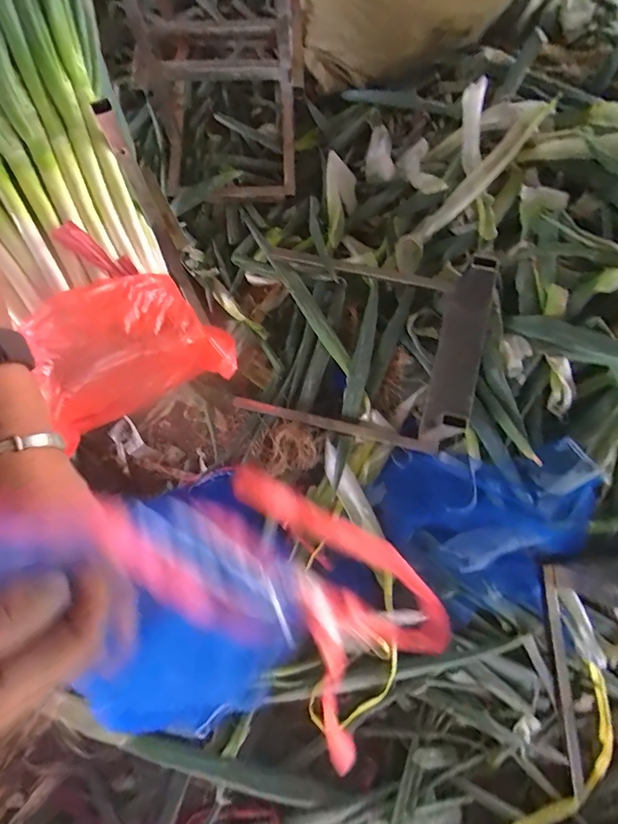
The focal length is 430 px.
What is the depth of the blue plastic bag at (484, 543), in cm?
73.9
